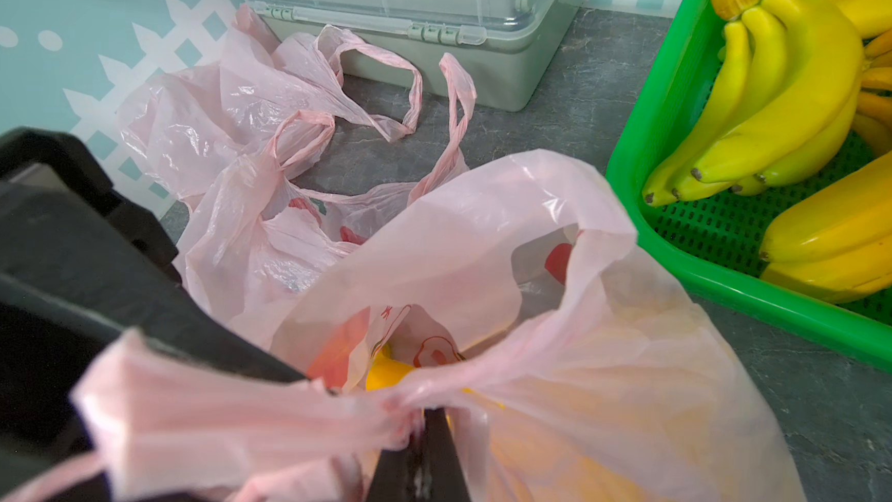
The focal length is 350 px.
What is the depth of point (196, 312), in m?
0.075
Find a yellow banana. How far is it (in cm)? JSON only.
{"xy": [731, 82], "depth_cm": 29.8}
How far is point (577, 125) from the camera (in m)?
0.381
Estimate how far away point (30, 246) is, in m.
0.066
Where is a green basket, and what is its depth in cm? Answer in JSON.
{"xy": [703, 237], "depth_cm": 29.6}
